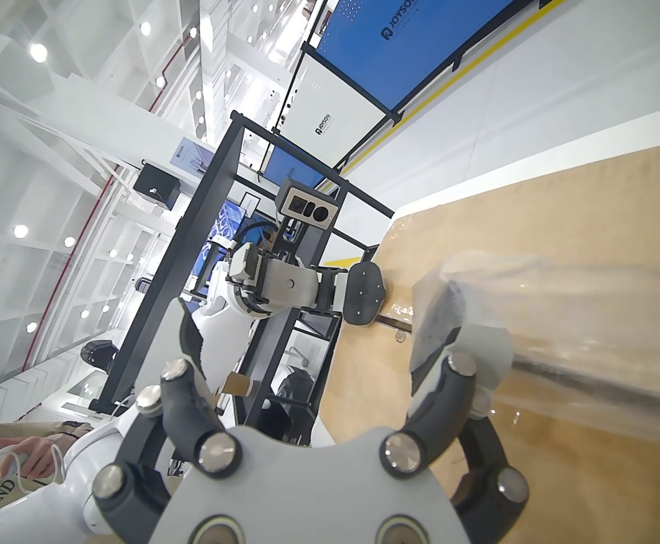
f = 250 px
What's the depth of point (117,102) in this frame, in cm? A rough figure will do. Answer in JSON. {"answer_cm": 286}
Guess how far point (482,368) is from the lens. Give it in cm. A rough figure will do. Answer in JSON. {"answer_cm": 8}
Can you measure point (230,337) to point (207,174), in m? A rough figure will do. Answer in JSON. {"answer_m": 0.44}
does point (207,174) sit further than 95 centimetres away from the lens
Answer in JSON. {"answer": false}
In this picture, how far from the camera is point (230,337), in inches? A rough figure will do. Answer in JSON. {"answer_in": 13}
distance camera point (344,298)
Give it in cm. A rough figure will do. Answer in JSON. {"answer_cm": 24}
